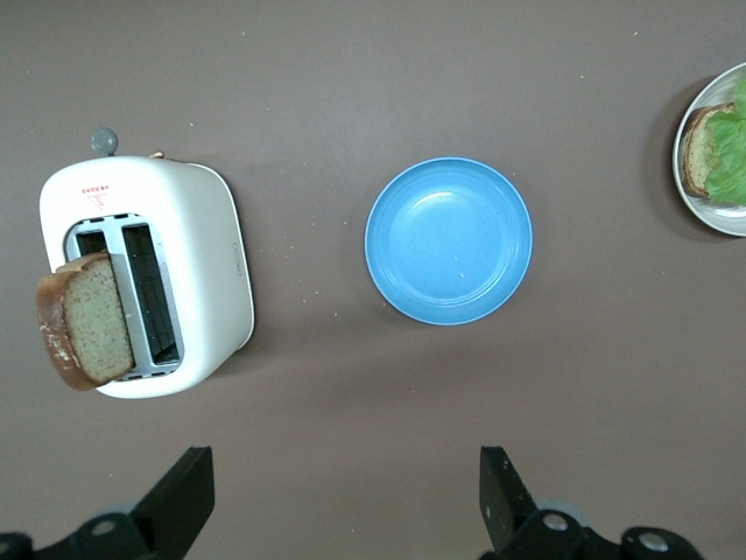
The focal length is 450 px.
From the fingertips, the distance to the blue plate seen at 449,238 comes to 417 mm.
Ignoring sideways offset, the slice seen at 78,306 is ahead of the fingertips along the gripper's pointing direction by 190 mm.
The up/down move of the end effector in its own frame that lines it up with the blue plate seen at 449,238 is 84 mm up.
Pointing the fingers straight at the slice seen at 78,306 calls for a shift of 224 mm to the left and 29 mm up.
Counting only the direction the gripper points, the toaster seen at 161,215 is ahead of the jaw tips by 238 mm.
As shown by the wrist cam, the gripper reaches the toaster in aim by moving up.
